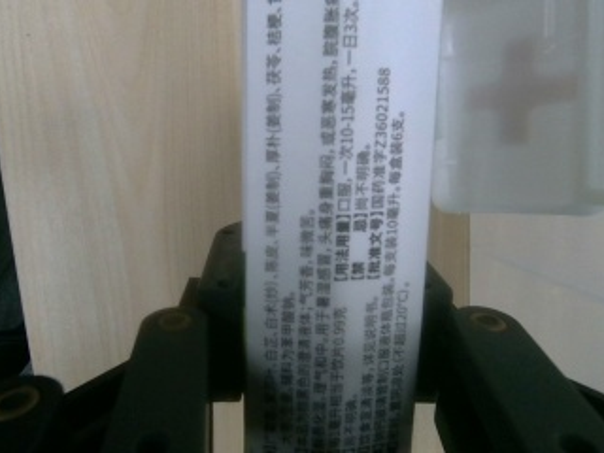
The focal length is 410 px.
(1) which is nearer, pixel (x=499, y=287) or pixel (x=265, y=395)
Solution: Pixel (x=265, y=395).
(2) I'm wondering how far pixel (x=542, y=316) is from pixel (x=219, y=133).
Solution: Approximately 7.6 in.
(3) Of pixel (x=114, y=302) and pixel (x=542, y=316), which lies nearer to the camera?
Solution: It's pixel (x=114, y=302).
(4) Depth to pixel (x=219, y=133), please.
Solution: 7.4 in from the camera.
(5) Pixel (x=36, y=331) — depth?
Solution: Maybe 7.7 in.
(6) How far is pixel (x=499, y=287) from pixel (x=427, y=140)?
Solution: 7.3 in
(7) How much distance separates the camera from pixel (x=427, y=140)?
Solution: Close to 2.5 in.
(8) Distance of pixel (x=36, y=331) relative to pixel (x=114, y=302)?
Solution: About 1.7 in.
